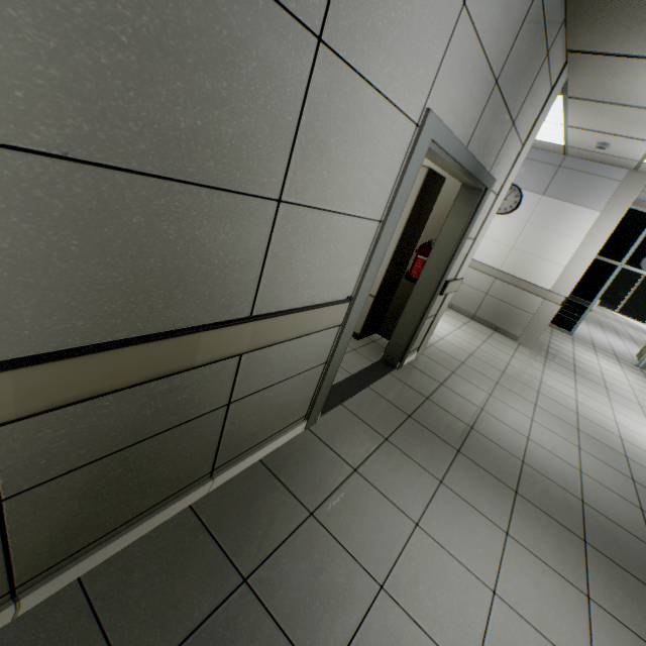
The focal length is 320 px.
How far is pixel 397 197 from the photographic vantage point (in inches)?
70.0

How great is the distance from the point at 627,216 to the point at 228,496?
10290 millimetres

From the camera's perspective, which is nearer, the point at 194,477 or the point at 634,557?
the point at 194,477

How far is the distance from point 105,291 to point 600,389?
723 centimetres

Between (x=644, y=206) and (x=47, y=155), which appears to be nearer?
(x=47, y=155)

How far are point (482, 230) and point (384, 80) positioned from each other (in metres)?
2.84

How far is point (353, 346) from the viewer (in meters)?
4.02

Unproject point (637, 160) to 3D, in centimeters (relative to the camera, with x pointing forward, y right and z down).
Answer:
(471, 459, -236)

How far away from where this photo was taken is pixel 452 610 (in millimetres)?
1687

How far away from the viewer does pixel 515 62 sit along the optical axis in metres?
2.14

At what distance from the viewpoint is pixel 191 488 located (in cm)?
170

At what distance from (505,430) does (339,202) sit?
3167 millimetres

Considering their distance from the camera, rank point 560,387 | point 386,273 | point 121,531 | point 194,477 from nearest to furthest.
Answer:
1. point 121,531
2. point 194,477
3. point 386,273
4. point 560,387

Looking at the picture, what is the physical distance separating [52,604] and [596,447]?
191 inches

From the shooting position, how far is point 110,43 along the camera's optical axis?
0.65m

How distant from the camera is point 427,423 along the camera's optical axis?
3078 millimetres

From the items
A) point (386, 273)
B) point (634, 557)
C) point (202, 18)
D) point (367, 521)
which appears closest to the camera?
point (202, 18)

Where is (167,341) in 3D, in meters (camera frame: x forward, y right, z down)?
(1.06, -0.51, 0.06)

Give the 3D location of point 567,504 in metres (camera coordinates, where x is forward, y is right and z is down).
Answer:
(2.70, 2.04, 1.51)

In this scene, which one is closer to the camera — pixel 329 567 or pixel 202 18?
pixel 202 18

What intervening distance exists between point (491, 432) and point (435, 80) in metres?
3.10

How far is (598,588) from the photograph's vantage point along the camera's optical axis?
2.07 m

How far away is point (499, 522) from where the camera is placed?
2.30 metres
